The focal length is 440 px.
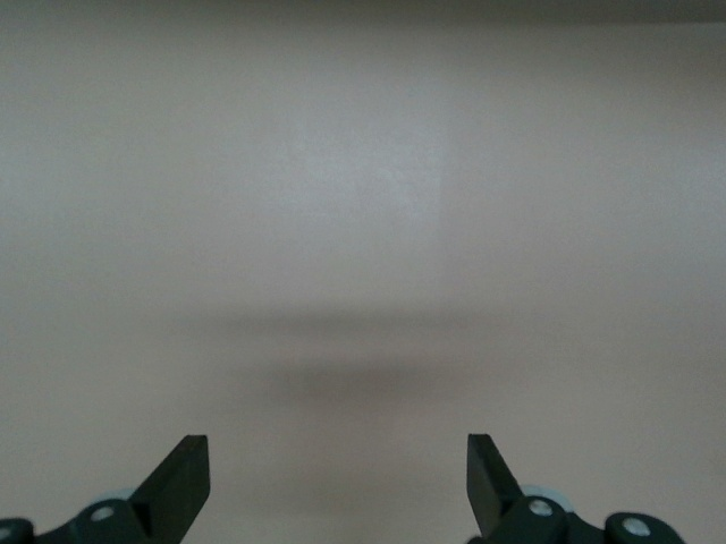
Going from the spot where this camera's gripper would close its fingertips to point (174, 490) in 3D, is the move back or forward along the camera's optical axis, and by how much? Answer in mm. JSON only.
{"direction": "back", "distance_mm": 41}

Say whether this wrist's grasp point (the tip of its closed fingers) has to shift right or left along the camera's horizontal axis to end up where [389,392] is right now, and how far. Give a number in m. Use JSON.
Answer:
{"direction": "right", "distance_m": 0.041}

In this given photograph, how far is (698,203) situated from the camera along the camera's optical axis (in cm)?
57.8

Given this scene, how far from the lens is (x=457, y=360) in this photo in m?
0.59

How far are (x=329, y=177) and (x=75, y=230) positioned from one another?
1.104 feet

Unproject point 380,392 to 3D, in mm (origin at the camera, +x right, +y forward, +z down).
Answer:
(19, 591, 156)

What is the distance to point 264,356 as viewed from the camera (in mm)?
584

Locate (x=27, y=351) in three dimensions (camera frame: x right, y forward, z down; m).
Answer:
(-0.449, 0.577, 0.099)

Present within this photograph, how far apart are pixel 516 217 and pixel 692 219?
23.7 cm

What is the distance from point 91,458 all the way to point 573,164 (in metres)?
0.76

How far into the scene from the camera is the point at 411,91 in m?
0.56

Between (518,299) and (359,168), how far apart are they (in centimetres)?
27.3

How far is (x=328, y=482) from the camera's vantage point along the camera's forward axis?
23.67 inches

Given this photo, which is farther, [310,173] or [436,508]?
[436,508]

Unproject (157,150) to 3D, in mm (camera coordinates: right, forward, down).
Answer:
(-268, 558, -162)

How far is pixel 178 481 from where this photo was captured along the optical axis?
12.7 centimetres

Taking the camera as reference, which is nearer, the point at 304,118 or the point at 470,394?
the point at 304,118

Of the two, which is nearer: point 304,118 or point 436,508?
point 304,118

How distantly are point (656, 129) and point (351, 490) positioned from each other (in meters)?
0.63

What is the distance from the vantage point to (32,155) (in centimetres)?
55.5

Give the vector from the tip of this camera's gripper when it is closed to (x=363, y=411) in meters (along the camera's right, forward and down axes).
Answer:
(0.006, 0.429, 0.120)

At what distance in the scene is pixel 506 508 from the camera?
113 millimetres

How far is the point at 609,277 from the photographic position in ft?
1.92

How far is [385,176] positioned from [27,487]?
2.095 feet

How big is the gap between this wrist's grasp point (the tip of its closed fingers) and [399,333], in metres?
0.42
